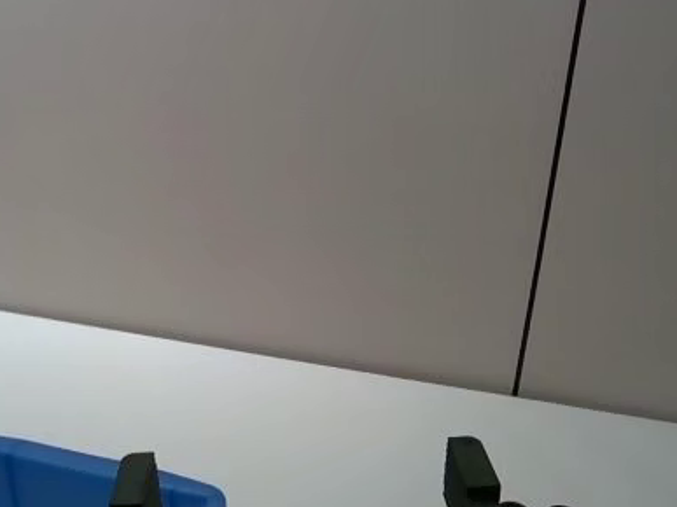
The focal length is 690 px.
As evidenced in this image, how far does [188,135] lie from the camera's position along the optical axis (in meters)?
0.567

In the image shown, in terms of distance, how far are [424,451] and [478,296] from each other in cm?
13.4

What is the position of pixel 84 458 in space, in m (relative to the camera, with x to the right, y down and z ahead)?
(-0.135, 0.109, 0.351)

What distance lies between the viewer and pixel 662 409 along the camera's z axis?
550mm

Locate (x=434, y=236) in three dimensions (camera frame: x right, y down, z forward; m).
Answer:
(0.074, -0.012, 0.546)

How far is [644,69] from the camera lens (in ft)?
1.555

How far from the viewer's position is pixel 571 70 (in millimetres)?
488

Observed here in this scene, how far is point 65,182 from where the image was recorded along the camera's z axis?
0.607 meters

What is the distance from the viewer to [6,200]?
626 millimetres

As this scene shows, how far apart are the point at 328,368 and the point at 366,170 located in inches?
6.81

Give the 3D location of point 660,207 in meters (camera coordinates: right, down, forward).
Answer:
(0.223, -0.032, 0.499)

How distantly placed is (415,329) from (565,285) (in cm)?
12.2

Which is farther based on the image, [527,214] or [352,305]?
[352,305]

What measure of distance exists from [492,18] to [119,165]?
32.2 cm

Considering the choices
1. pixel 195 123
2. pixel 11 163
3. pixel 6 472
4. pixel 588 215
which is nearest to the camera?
pixel 6 472

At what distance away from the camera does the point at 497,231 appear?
53.3 cm

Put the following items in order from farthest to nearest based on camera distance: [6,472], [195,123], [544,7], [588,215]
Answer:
[195,123] > [588,215] > [544,7] > [6,472]

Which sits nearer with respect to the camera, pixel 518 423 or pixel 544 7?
pixel 544 7

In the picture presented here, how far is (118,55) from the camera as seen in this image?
55.8cm

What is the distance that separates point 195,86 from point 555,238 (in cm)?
30.2

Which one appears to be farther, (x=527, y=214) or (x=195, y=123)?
(x=195, y=123)

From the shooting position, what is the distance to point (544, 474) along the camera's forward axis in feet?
1.563

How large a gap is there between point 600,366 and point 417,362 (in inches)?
5.63
